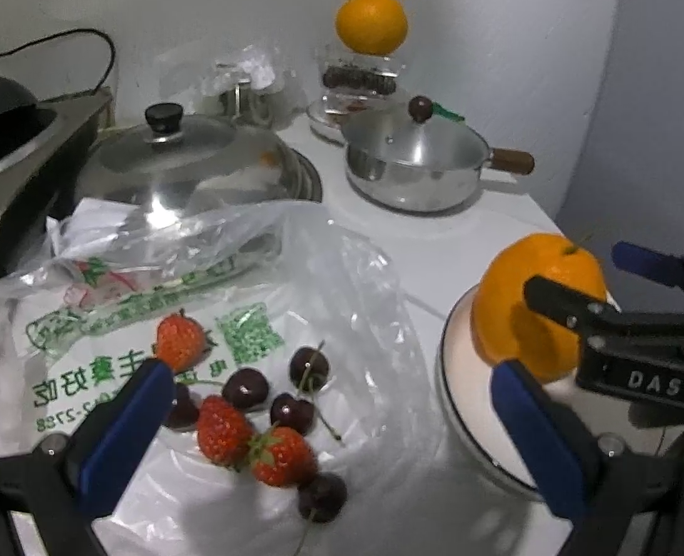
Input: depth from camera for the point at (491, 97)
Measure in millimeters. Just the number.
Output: 643
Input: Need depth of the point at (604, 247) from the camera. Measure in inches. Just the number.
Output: 19.4
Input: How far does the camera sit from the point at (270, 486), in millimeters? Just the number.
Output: 189
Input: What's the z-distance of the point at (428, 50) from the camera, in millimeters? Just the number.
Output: 571
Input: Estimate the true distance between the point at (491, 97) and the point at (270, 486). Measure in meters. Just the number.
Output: 0.727
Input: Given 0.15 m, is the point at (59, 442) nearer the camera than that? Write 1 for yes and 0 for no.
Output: 1
